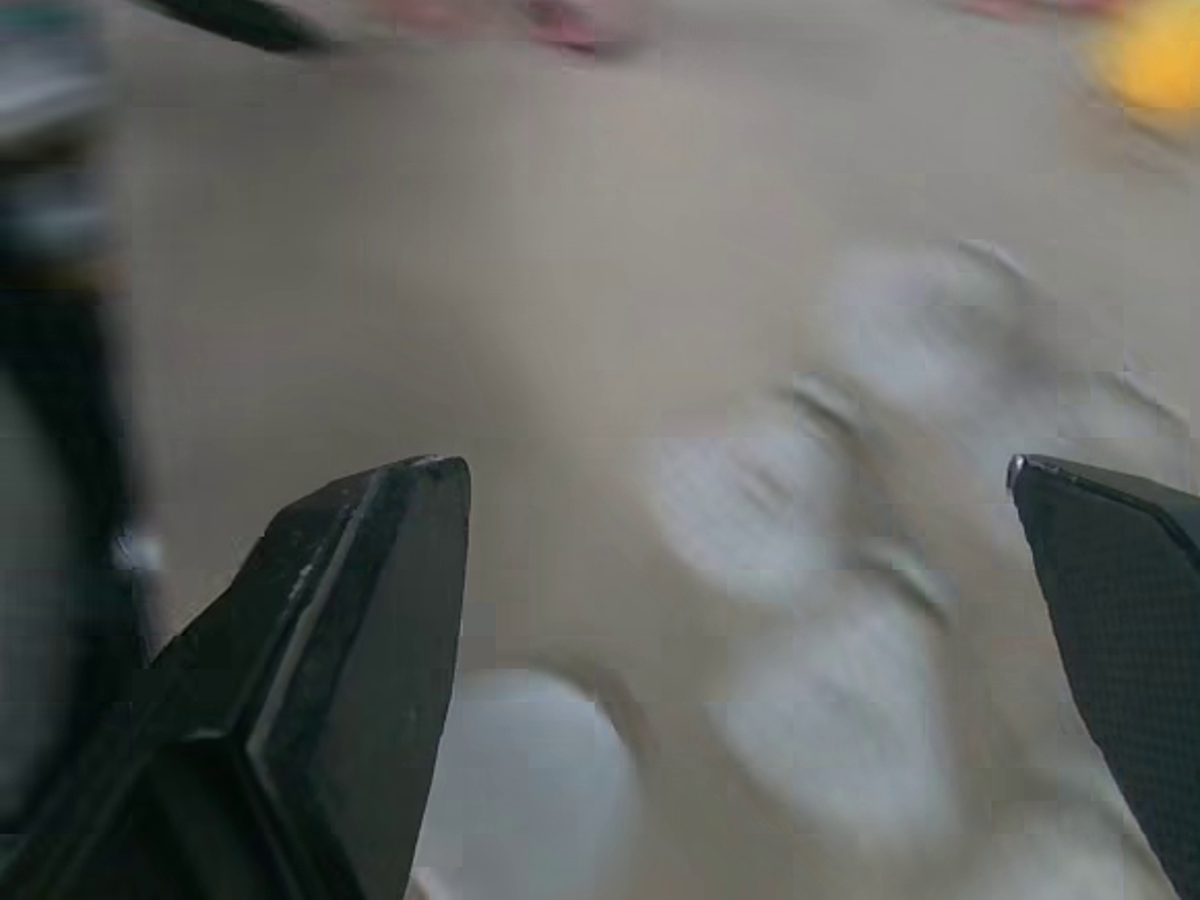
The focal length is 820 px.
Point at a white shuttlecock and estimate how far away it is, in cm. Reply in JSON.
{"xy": [829, 713], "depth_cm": 23.0}
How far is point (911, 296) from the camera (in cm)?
32.3
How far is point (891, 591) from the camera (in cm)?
24.9
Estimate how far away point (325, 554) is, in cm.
6.8
